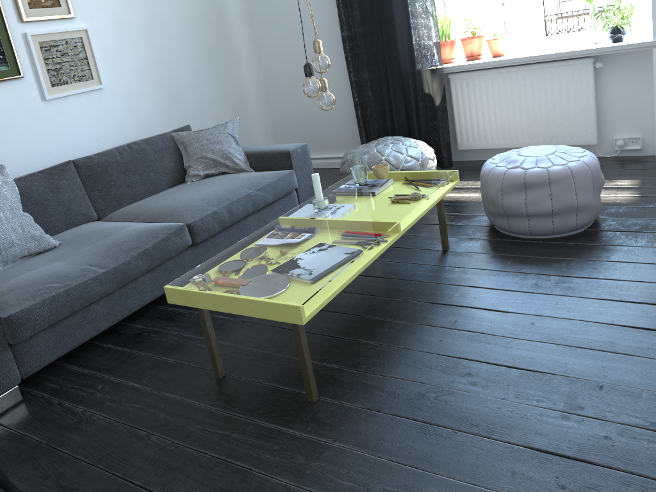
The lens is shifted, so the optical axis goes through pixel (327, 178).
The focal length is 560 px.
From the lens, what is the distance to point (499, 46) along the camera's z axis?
4161 millimetres

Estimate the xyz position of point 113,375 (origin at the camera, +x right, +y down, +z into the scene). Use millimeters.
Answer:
(-857, 788, 2256)

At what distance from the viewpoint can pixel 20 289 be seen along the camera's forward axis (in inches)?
89.6

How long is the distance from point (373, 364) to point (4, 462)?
1.26 metres

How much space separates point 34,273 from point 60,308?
26cm

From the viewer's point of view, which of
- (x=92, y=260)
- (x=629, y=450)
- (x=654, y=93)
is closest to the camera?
(x=629, y=450)

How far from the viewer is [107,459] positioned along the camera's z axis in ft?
5.82

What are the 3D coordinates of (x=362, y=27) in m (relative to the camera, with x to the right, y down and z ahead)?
(0.27, -1.16, 4.32)

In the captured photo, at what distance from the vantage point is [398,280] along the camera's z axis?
263 cm

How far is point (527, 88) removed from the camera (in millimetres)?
3991

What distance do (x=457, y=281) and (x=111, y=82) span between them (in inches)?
106

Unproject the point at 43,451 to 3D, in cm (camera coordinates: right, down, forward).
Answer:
(-94, 90, 187)

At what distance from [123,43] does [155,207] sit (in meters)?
1.41

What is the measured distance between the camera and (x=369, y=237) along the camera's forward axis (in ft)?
34.8

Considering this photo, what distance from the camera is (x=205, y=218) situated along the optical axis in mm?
2955

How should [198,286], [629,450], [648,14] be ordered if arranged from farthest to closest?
[198,286], [648,14], [629,450]

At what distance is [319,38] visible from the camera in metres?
4.73

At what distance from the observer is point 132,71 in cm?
400

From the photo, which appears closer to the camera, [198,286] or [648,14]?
[648,14]

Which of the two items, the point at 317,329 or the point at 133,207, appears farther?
the point at 133,207

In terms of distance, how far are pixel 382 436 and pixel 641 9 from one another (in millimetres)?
3560

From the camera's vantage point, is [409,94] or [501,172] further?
[409,94]

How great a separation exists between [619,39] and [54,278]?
3.59m
